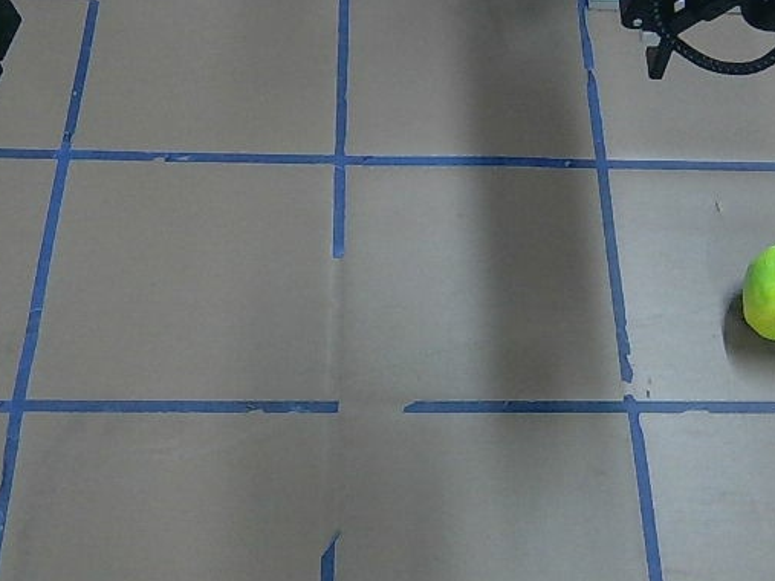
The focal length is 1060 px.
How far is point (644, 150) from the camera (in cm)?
99.2
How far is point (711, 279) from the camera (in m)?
0.922
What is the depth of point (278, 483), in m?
0.823
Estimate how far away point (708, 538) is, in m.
0.814
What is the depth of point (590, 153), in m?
0.985
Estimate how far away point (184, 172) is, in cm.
95.4
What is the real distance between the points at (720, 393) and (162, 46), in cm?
60.8
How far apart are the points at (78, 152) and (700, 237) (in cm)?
56.2
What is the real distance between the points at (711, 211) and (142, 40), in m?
0.561
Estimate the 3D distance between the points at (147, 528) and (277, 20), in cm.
50.1
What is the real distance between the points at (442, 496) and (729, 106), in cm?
47.8
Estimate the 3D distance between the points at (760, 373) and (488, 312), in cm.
23.1
